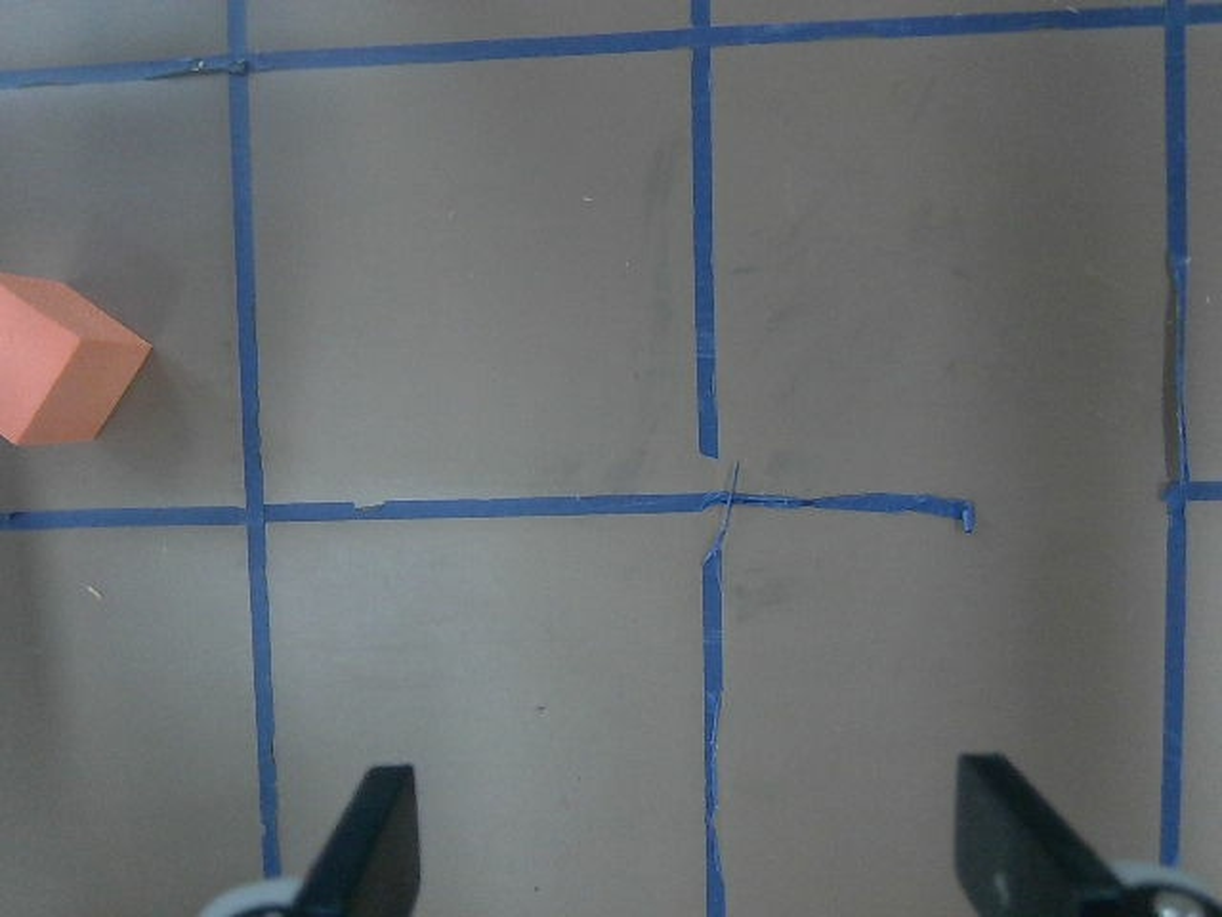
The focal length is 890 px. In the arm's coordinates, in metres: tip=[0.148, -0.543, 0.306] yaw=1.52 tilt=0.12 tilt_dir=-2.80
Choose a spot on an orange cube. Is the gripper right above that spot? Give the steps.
Orange cube: at (69, 362)
Spot straight below the gripper: (671, 575)
Error right in the picture: about -0.284 m
Error up in the picture: about 0.113 m
Picture right, in the arm's axes = (cos(yaw), sin(yaw)) = (cos(1.52), sin(1.52)) = (0.051, 0.999)
Picture up, in the arm's axes = (-sin(yaw), cos(yaw)) = (-0.999, 0.051)
Move = error right * picture right + error up * picture up = -0.284 * (0.051, 0.999) + 0.113 * (-0.999, 0.051) = (-0.127, -0.278) m
Goal = tip + move = (0.148, -0.543) + (-0.127, -0.278) = (0.021, -0.821) m
Distance to move = sqrt((-0.127)^2 + (-0.278)^2) = 0.306 m
Lined up (within 0.02 m)? 0.306 >= 0.02, so no
